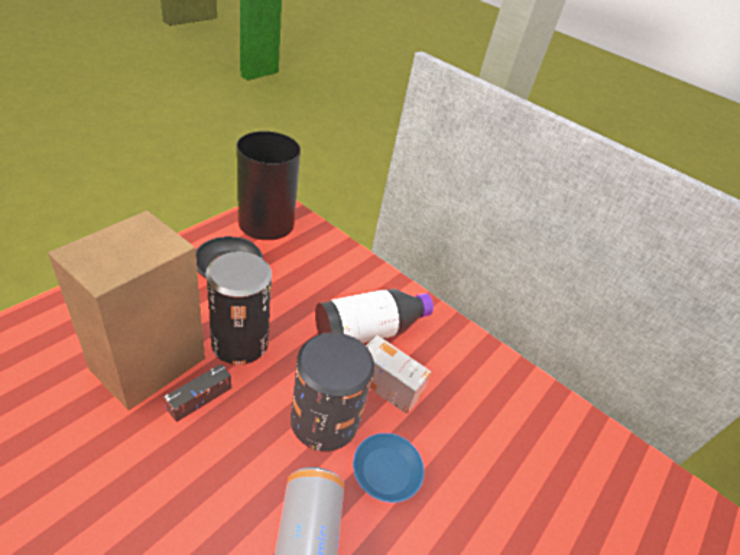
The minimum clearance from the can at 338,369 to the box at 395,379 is 1.2 inches.
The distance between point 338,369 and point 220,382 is 5.8 inches.
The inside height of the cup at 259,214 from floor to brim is 5.0 inches.
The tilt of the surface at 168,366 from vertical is 0°.
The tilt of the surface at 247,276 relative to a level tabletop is 0°.
